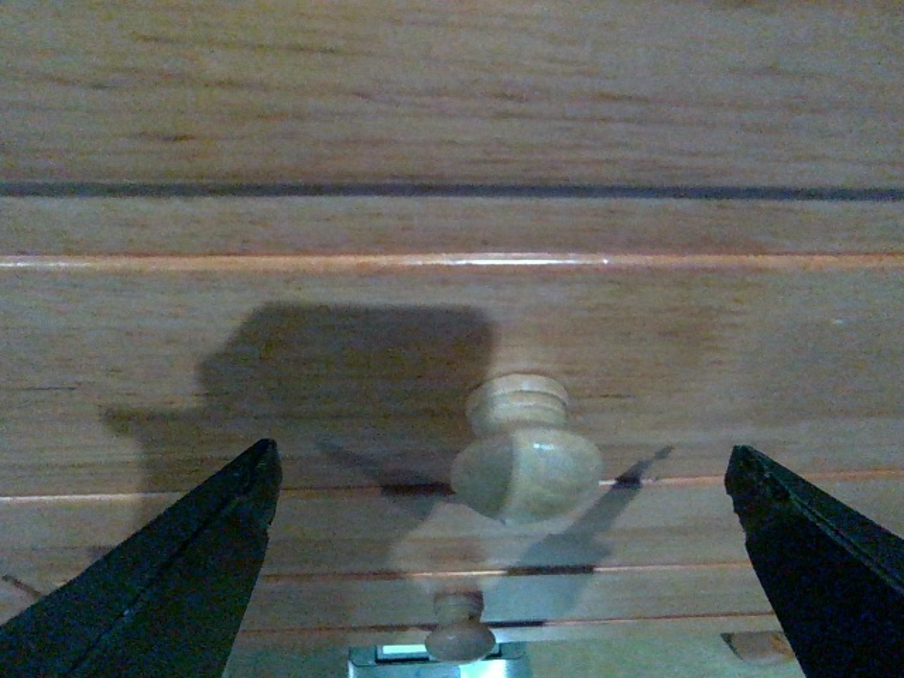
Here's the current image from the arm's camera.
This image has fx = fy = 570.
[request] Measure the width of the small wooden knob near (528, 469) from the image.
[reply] 2.0cm.
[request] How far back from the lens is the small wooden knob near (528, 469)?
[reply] 8.5cm.
